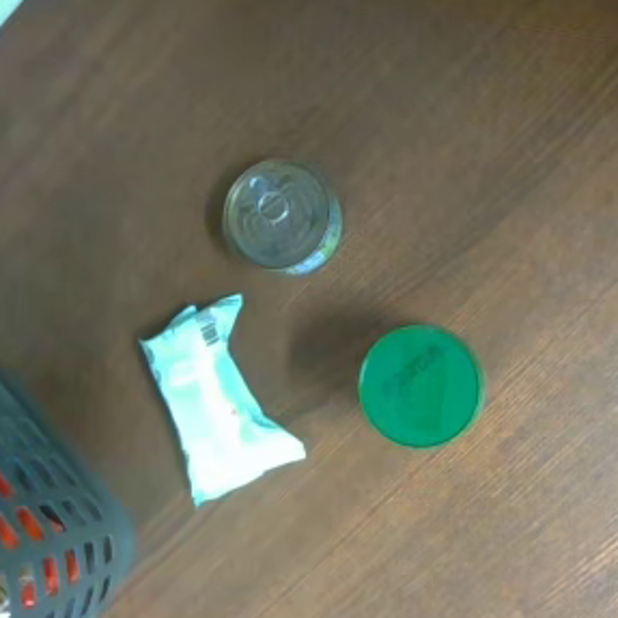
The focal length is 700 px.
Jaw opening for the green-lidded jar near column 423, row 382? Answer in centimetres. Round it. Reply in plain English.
About 7 centimeters, judging by the image.
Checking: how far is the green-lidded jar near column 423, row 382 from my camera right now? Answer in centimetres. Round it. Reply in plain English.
Close to 37 centimeters.
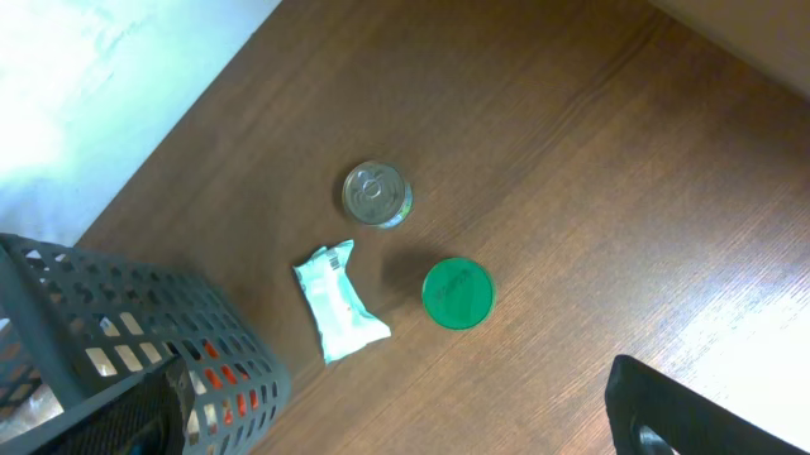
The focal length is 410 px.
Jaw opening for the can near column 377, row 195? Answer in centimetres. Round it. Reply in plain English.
About 8 centimeters, judging by the image.
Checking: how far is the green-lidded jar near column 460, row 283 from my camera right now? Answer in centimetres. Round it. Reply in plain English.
Close to 37 centimeters.
